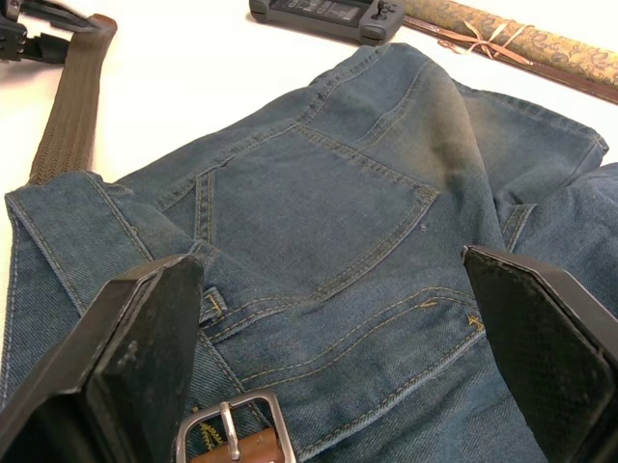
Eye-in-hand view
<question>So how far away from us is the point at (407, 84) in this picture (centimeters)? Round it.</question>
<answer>Roughly 42 centimeters from the viewpoint.</answer>
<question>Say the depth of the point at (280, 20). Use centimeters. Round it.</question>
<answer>I'd estimate 52 centimeters.</answer>
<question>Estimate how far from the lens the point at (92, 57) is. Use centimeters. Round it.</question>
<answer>The point at (92, 57) sits about 40 centimeters away.</answer>
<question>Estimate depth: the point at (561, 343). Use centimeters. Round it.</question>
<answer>It's roughly 7 centimeters from the lens.</answer>
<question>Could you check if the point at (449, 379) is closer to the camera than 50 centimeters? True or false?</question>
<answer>true</answer>
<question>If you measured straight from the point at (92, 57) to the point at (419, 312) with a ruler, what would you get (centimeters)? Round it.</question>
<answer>~41 centimeters</answer>
